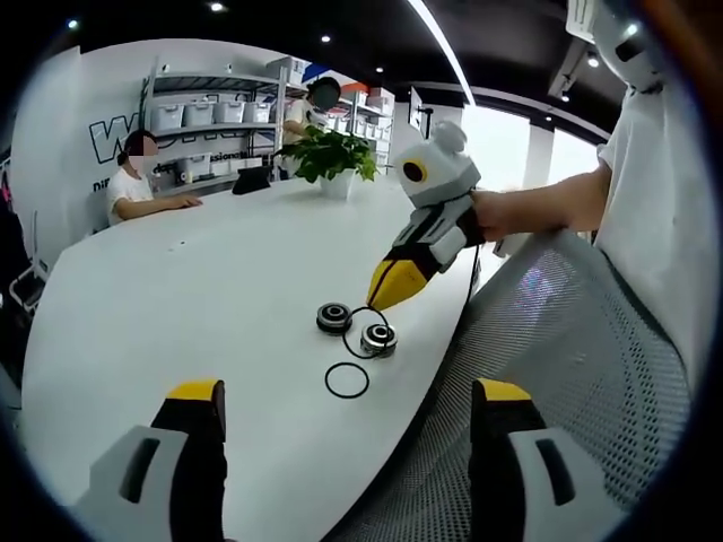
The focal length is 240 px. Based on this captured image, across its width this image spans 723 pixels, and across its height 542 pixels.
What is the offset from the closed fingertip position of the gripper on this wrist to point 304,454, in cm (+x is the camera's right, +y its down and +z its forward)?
(-4.6, 8.5, 3.3)

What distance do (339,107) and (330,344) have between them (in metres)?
4.20

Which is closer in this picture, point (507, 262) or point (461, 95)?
point (507, 262)

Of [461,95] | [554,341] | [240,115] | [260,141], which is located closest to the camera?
[554,341]

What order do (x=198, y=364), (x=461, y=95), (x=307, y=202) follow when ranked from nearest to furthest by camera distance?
(x=198, y=364) → (x=307, y=202) → (x=461, y=95)

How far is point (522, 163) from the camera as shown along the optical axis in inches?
148.90

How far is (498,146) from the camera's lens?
3.90 metres

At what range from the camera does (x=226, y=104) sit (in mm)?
1574

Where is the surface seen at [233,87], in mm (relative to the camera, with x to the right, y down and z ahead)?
(-1443, -2179, 1834)

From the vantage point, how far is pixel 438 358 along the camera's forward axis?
0.838 feet

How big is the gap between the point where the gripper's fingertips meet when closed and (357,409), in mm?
100

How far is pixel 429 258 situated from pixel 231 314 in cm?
26.0

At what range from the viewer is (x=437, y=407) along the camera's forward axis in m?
0.20

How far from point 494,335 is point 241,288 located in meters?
0.36

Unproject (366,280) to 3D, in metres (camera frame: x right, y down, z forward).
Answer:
(0.014, 0.008, 0.397)

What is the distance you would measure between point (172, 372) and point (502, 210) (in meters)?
0.41

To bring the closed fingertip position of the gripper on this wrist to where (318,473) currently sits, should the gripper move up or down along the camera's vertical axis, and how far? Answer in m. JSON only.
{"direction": "down", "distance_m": 0.093}

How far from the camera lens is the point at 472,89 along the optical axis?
3361 millimetres

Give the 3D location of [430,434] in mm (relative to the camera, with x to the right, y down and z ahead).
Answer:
(65, 142, 173)

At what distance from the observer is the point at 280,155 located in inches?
60.47

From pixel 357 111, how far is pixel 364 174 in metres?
3.67

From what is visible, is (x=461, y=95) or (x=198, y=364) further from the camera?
(x=461, y=95)

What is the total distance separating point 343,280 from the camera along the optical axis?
39.2 centimetres

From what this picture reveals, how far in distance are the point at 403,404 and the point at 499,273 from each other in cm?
25.8

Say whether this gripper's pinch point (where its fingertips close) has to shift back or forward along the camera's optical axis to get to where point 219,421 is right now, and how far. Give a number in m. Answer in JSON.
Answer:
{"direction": "back", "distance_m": 0.045}

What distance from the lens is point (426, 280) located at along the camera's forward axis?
0.633 feet

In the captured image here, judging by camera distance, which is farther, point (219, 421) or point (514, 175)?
point (514, 175)
